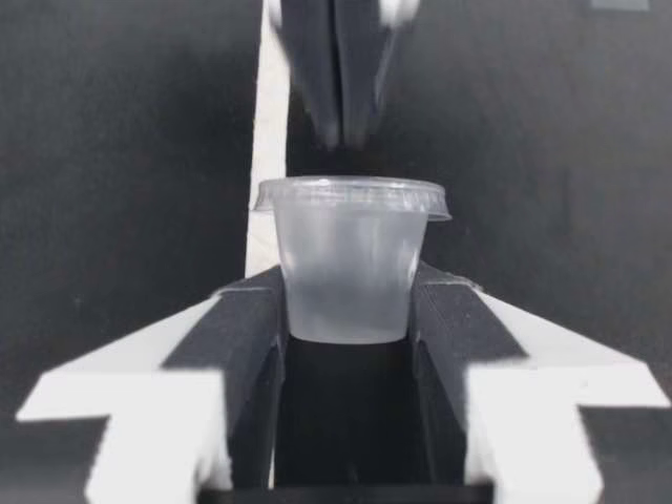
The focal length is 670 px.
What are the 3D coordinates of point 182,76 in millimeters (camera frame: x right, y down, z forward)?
(-48, -47, 183)

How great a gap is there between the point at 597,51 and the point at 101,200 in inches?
5.67

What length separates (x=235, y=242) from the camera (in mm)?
170

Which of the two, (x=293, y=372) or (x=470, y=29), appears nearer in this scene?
(x=293, y=372)

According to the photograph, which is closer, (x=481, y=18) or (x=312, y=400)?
(x=312, y=400)

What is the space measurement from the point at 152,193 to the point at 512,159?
96 millimetres

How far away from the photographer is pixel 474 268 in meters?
0.171

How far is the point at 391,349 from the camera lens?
0.163 meters

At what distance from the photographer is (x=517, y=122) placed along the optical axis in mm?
185

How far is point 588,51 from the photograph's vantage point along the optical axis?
0.635 feet

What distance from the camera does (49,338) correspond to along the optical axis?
16.0cm

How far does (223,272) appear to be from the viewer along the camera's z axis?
0.548 feet

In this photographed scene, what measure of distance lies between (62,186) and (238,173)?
0.147 ft

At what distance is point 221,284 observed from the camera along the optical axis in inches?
6.54

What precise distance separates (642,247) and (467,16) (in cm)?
8.2

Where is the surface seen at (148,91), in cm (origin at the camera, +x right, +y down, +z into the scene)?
(-5.6, -4.2, 18.1)
